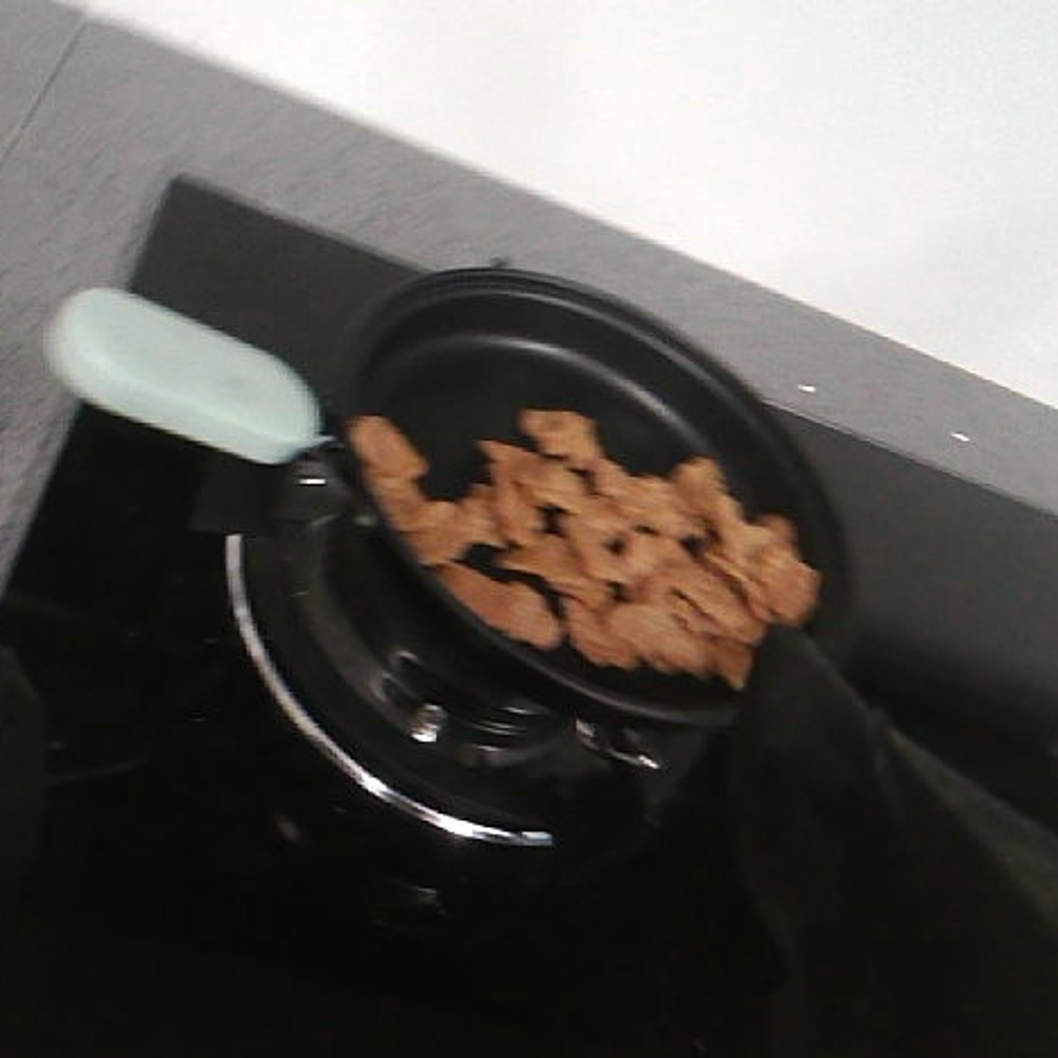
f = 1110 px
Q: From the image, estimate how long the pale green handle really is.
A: 68 mm
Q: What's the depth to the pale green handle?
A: 242 mm
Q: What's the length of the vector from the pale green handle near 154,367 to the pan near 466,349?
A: 146 mm
